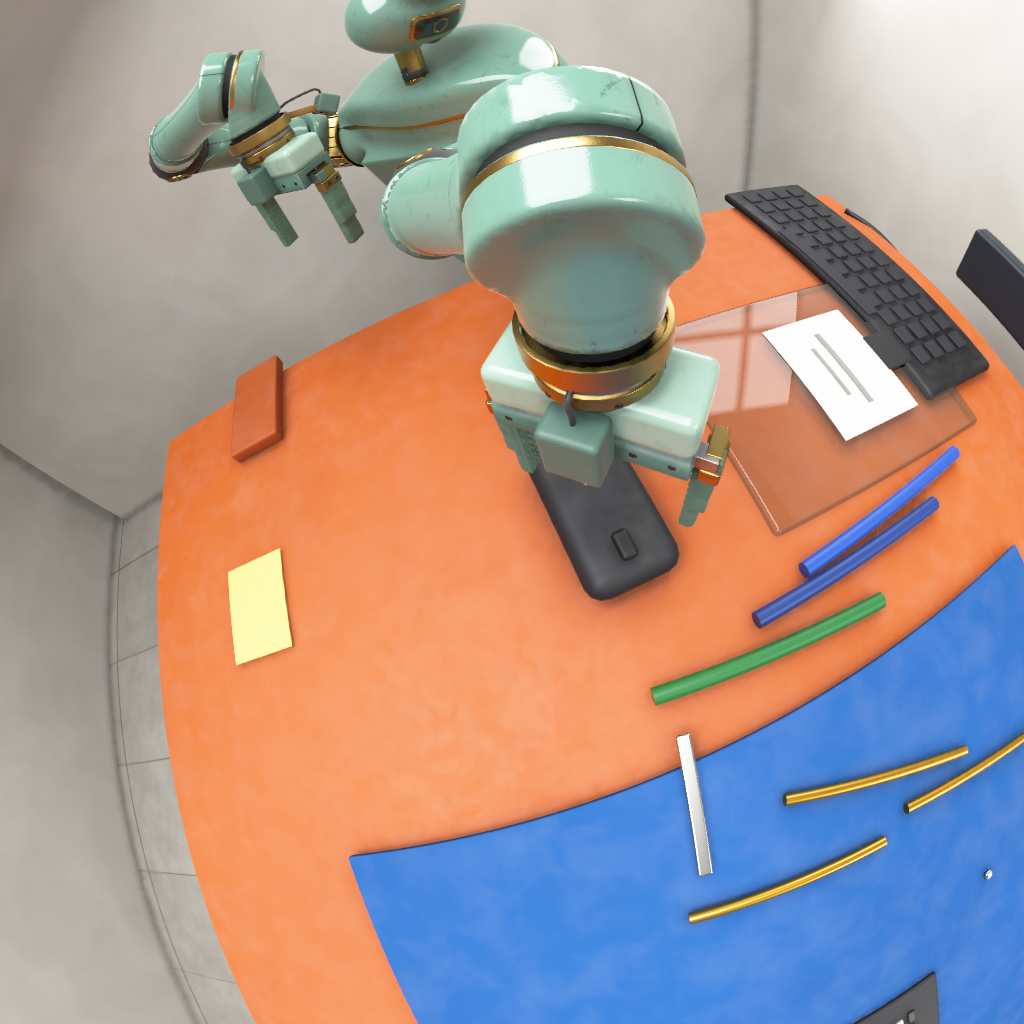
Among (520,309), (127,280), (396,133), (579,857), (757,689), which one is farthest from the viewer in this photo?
(127,280)

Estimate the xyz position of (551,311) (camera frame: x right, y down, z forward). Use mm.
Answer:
(13, -68, 147)

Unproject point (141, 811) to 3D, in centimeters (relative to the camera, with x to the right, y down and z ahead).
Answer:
(-144.5, 116.8, 113.2)

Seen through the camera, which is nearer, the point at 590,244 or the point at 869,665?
the point at 590,244

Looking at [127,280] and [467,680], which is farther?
[127,280]

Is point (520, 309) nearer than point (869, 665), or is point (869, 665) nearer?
point (520, 309)

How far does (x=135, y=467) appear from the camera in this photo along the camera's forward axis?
1541 mm

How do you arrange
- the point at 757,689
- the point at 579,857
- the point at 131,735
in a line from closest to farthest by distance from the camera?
the point at 579,857
the point at 757,689
the point at 131,735

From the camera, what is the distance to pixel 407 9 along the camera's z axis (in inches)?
11.65

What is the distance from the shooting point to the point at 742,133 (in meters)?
1.114

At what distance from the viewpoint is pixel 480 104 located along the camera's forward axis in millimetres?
103

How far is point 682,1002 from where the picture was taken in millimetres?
238

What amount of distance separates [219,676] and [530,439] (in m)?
0.498

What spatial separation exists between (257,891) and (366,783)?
23.5cm

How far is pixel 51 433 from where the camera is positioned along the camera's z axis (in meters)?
1.178

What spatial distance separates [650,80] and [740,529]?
1.405 meters

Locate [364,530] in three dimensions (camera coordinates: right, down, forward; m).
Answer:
(-0.173, 0.022, 0.528)

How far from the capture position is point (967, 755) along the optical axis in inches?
10.34

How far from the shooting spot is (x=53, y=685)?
42.95 inches

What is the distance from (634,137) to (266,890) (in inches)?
27.21

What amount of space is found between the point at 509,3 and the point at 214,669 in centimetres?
153.3

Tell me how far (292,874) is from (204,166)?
0.941 metres

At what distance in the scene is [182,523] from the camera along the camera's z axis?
1.999 feet
